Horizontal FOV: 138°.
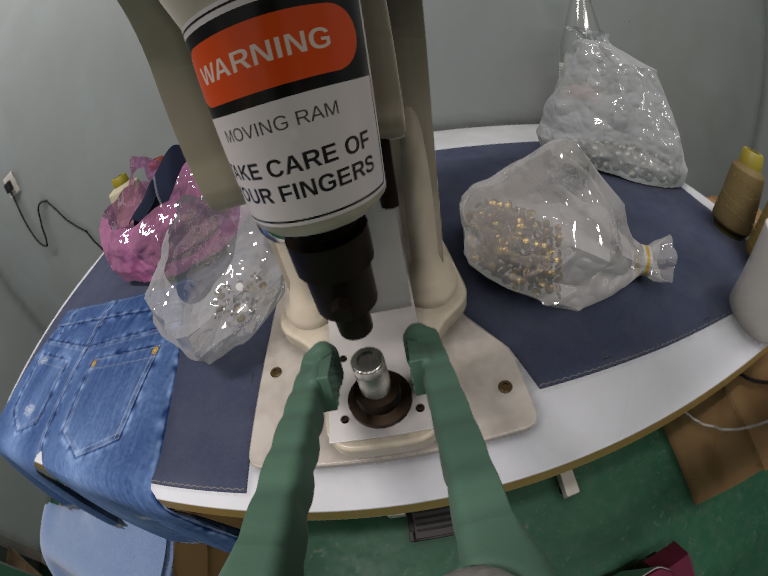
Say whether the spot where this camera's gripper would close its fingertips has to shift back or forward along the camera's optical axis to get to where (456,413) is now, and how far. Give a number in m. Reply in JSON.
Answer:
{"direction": "back", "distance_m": 0.078}

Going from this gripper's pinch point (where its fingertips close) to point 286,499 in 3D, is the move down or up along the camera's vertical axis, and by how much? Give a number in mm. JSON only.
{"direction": "down", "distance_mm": 16}

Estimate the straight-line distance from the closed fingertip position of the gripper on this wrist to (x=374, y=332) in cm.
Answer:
5.2

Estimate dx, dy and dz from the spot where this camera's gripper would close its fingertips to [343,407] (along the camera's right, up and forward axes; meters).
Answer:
(-0.018, -0.035, 0.011)

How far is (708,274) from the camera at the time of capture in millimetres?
223

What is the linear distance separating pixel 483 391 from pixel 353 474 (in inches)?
3.79

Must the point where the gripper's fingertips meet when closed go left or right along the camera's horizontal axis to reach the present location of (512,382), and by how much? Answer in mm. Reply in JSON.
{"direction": "right", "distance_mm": 90}

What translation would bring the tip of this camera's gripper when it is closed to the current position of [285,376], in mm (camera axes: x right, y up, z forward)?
(-67, -29, 54)

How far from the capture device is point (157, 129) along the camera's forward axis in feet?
1.938

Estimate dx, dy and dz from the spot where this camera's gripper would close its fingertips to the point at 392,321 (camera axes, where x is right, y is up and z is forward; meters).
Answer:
(0.012, 0.013, 0.055)

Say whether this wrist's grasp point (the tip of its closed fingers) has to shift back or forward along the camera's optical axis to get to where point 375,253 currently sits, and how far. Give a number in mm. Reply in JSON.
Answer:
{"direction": "forward", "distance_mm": 45}

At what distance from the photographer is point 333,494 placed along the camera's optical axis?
0.526 ft

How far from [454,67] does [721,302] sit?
0.679 m

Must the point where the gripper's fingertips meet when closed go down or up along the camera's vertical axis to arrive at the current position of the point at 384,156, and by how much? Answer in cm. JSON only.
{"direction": "up", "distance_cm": 8.6}

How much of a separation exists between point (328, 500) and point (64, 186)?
1.151 m

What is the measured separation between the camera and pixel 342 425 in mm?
171

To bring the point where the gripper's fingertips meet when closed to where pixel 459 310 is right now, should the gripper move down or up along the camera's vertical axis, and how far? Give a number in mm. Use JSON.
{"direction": "up", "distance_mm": 20}

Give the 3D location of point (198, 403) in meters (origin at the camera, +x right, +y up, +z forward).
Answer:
(-0.151, -0.094, 0.219)

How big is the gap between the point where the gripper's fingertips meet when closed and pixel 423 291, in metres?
0.079

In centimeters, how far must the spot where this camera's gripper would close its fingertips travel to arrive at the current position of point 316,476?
8.7
